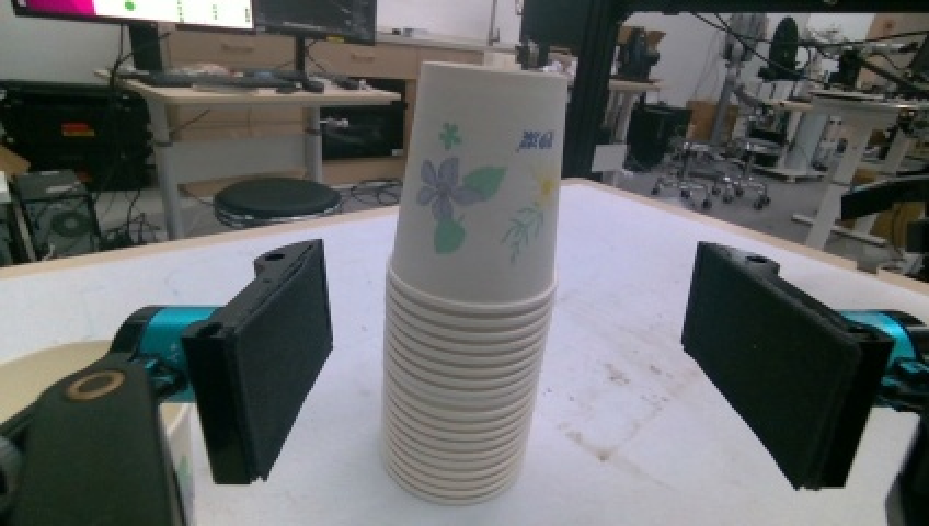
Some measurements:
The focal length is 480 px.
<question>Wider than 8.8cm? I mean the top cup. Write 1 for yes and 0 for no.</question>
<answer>0</answer>
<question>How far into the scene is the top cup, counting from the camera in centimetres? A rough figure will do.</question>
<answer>16</answer>
